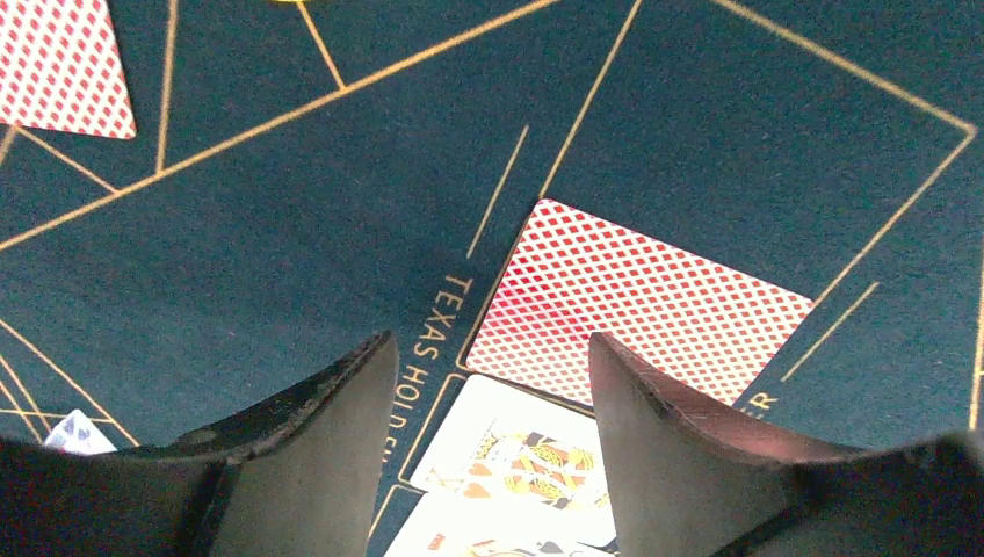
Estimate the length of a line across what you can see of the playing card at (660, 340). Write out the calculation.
True size ≈ 8.9 cm
Edges: (501, 280), (755, 377)
Size in the image = √((755 - 501)² + (377 - 280)²) = 272 px
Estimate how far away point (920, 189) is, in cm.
12.7
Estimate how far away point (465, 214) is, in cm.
13.8
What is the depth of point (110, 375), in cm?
17.7
